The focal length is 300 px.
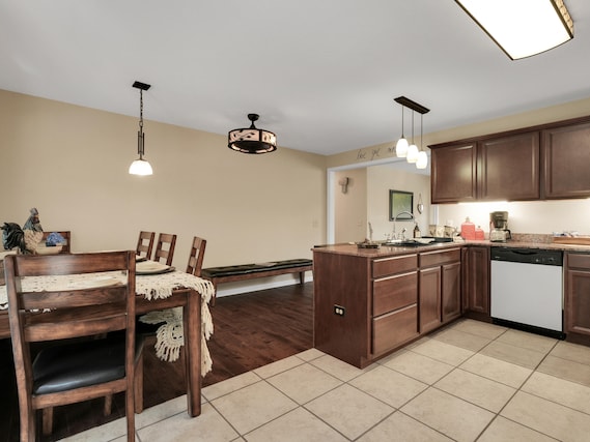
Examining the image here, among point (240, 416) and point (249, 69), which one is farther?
point (249, 69)

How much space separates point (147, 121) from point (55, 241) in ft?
7.69

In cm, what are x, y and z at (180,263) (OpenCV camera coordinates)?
(-155, 58, 414)

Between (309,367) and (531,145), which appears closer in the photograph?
(309,367)

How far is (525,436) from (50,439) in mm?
2537

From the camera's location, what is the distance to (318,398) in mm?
1954

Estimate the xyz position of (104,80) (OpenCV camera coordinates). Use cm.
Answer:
(-174, -129, 280)

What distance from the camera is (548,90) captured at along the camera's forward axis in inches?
111

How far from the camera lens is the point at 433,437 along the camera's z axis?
1571mm

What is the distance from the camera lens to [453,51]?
7.26ft

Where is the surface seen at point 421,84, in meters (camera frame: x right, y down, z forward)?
(1.19, -1.29, 2.76)

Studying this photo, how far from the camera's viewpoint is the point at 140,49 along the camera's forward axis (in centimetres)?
229

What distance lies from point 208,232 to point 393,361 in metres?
3.02

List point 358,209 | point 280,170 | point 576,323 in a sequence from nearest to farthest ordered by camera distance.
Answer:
point 576,323
point 280,170
point 358,209

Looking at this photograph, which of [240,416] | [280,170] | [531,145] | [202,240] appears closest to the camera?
[240,416]

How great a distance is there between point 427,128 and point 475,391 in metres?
3.31

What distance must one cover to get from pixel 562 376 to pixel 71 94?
5051 millimetres

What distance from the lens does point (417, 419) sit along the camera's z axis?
1.71 metres

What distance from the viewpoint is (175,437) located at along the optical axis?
64.2 inches

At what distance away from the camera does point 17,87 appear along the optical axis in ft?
9.91

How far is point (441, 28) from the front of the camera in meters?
1.96

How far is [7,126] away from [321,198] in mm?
4391

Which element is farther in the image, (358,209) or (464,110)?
(358,209)
